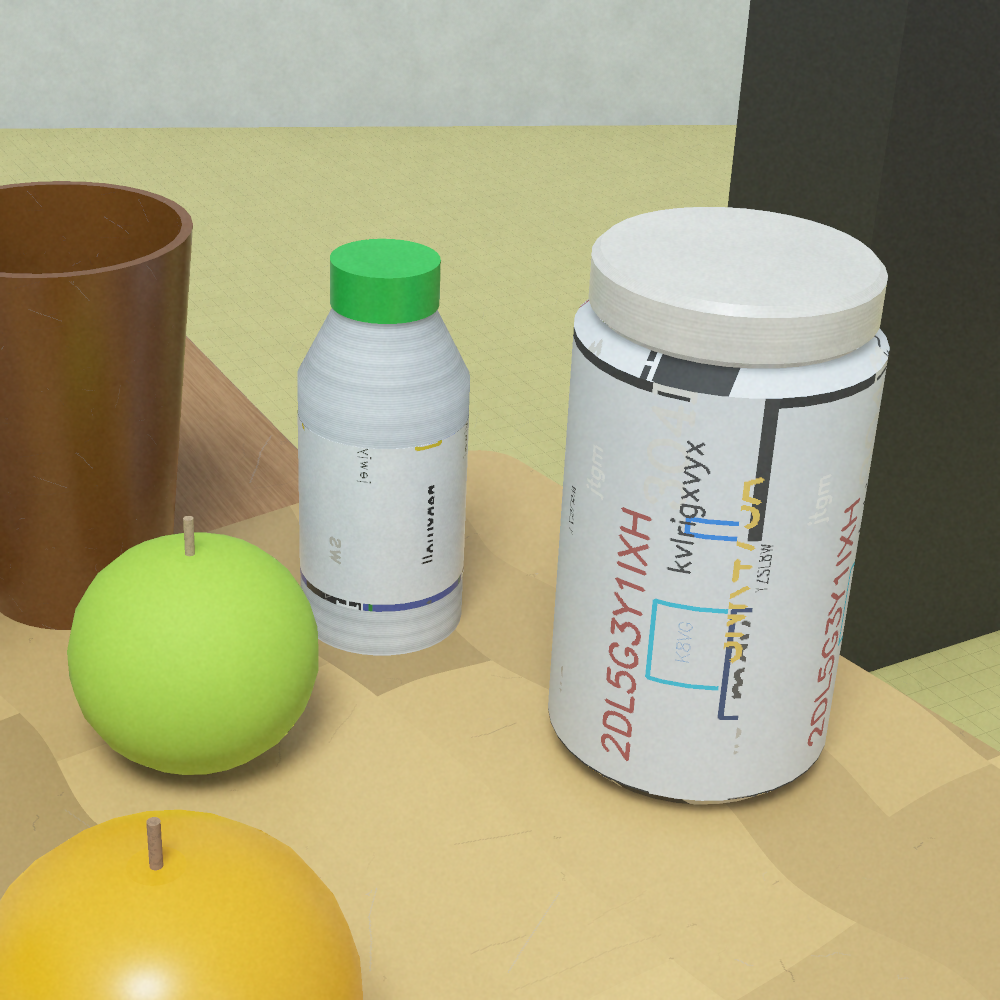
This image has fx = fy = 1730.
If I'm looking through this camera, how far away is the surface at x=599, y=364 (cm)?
40.0
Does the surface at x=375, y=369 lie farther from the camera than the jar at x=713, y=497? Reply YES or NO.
YES
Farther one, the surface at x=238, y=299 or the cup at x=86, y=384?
surface at x=238, y=299
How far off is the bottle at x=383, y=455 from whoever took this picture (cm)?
46.9
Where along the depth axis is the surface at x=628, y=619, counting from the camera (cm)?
42.0
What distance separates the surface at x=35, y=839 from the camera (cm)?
42.3
